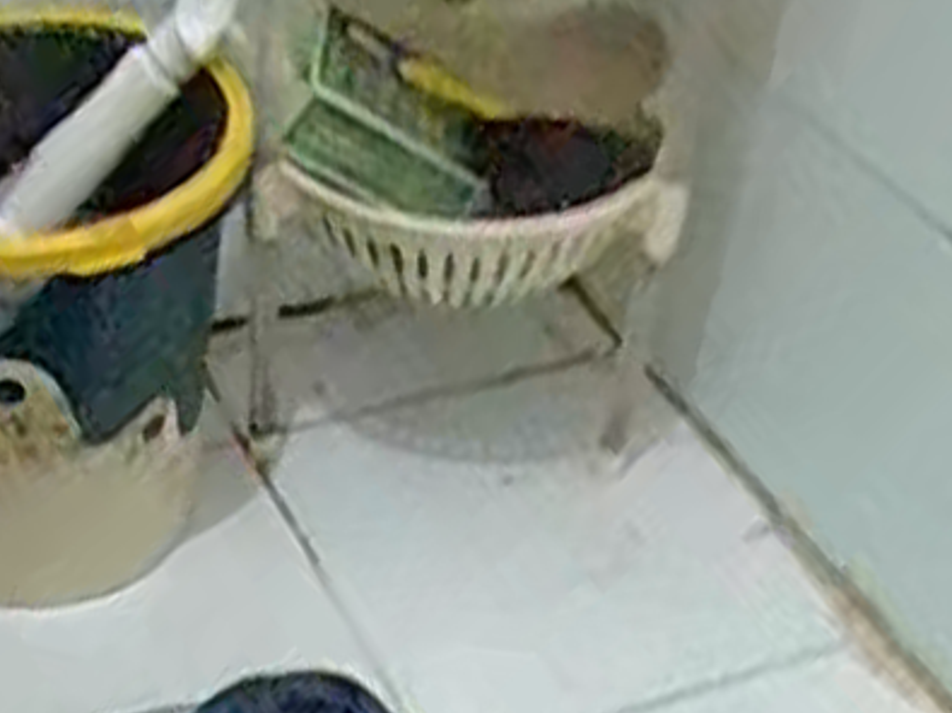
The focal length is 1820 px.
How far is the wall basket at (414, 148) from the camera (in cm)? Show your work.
Edges: (276, 145), (688, 214)
Physical size ≈ 24.7 cm
Apparent size = √((688 − 276)² + (214 − 145)²) = 418 px
Distance from the camera = focal length × physical size / apparent size = 1820 × 24.7 / 418 = 107.5 cm
